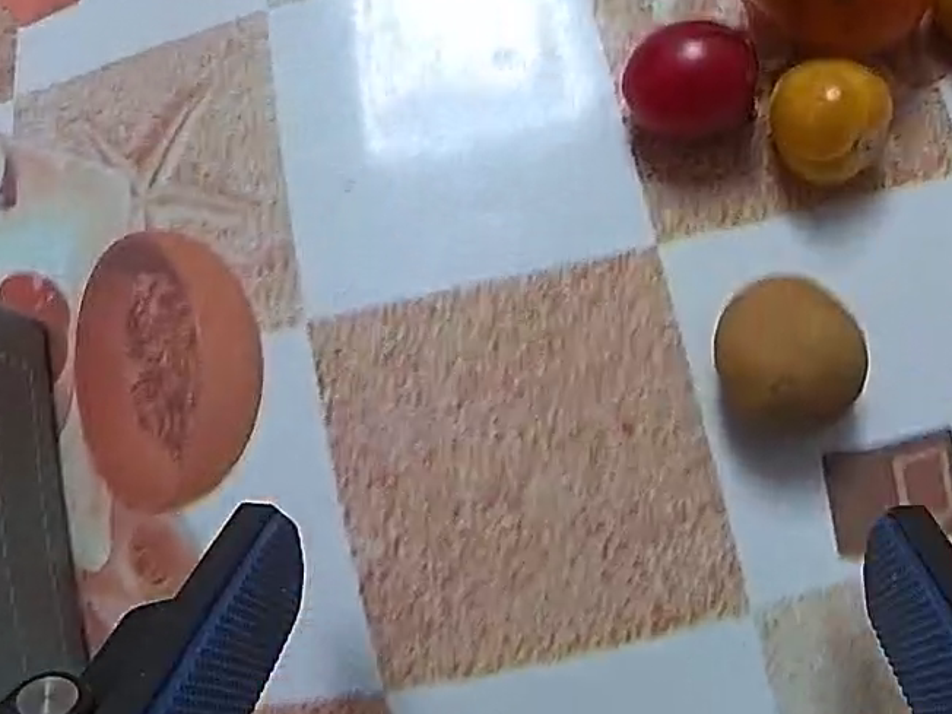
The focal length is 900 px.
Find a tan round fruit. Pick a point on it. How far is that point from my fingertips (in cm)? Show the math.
Where the fingertips would meet: at (579, 509), depth: about 13.1 cm
Tan round fruit: at (787, 349), depth: about 13.5 cm
Forward = object depth - fingertip depth = 13.5 - 13.1 = 0.4 cm
Right of the fingertips: about 3.2 cm
Down from the fingertips: about -2.3 cm
Distance = sqrt(forward^2 + right^2 + down^2) = sqrt(0.4^2 + 3.2^2 + (-2.3)^2) = 4.0 cm
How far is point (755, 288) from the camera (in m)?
0.14
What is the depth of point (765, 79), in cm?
16.7
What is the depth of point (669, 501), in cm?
14.9
